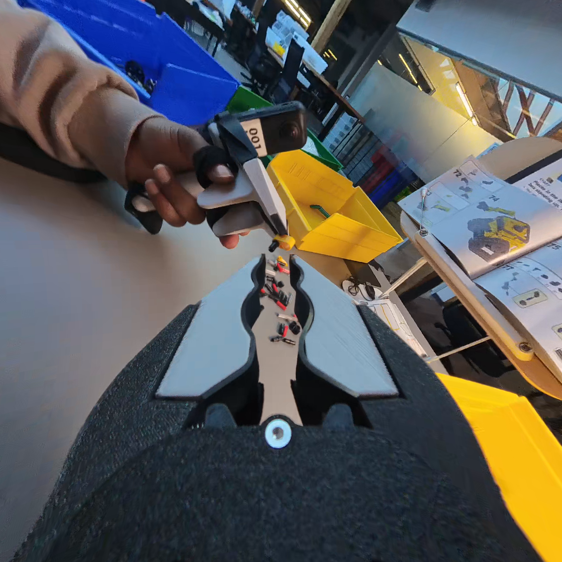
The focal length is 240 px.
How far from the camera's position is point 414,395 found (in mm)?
63

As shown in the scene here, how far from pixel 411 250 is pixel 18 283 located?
474.7 cm

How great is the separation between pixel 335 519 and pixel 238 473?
0.019m

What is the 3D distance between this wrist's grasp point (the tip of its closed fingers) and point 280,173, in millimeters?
432

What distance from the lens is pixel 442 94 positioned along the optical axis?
4069 millimetres

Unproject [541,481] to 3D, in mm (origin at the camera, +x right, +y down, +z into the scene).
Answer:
(361, 278, 327)

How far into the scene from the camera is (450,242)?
0.344m

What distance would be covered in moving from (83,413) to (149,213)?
176mm

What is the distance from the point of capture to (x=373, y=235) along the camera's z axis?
1.608ft

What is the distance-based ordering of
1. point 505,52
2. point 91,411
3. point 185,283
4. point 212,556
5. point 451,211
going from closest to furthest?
1. point 212,556
2. point 91,411
3. point 185,283
4. point 451,211
5. point 505,52

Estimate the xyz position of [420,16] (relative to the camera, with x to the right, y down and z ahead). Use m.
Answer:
(2.488, -4.713, 4.207)

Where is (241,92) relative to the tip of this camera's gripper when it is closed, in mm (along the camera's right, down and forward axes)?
(-92, -425, 397)

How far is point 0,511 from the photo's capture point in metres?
0.114

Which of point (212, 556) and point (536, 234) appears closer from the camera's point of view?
point (212, 556)

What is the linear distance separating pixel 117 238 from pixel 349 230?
36.2cm

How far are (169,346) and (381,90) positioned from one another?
21.234ft

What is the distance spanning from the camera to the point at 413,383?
0.066 m

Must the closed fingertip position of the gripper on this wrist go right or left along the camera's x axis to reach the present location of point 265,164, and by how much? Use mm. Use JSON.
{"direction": "left", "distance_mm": 36}

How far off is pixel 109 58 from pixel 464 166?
686 millimetres

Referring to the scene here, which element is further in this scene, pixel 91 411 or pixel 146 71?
pixel 146 71

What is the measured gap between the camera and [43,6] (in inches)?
13.41

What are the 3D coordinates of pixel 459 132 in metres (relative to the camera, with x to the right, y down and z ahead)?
(2.746, -2.287, 3.624)

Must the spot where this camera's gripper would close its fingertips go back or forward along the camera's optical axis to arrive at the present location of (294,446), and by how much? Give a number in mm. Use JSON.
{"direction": "back", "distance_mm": 103}

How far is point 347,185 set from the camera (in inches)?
24.99

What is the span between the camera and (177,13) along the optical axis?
6.032 ft

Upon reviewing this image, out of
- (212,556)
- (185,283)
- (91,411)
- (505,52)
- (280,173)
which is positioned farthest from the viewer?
(505,52)
